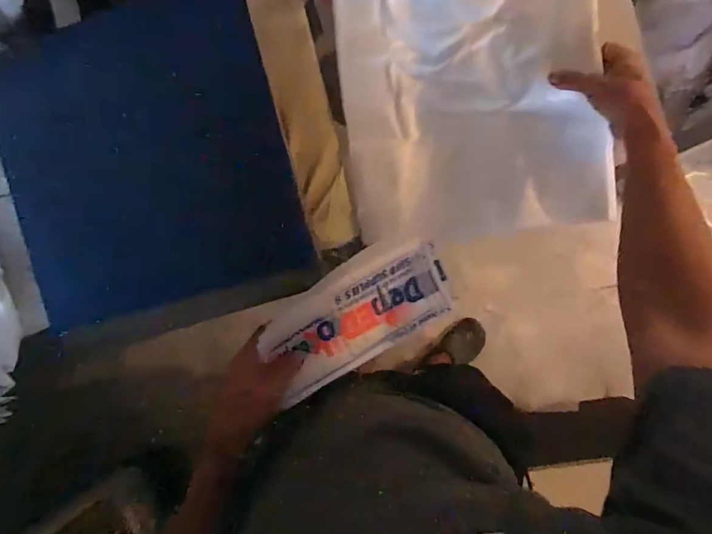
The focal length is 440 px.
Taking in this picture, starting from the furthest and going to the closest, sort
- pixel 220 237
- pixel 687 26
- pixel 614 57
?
pixel 687 26
pixel 220 237
pixel 614 57

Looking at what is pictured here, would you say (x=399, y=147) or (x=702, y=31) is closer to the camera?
(x=399, y=147)

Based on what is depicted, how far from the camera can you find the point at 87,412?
0.84m

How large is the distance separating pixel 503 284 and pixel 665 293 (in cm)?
98.6

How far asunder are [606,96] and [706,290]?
25.0cm

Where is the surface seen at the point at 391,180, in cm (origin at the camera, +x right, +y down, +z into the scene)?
(5.1, -12.4, 63.8)

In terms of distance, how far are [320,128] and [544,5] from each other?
331 millimetres

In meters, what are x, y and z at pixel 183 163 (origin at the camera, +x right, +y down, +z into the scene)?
(-0.283, -0.171, 0.747)

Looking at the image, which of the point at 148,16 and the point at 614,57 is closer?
the point at 614,57

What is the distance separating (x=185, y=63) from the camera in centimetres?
70.6

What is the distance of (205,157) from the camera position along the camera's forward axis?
2.512 ft

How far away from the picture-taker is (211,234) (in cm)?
77.8

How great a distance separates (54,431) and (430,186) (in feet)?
2.57

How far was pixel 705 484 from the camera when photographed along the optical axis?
26.5cm

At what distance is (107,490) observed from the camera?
93.9cm

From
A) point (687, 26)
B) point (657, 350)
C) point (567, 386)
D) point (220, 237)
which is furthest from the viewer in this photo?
point (567, 386)

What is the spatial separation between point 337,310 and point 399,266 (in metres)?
0.10

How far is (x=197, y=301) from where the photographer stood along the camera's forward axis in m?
0.79

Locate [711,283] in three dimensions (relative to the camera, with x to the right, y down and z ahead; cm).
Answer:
(29.7, 1.3, 36.0)

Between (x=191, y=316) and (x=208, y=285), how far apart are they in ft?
0.20

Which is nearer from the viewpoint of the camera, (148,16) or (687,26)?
(148,16)

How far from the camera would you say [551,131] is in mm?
542

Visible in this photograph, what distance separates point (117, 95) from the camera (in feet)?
2.26
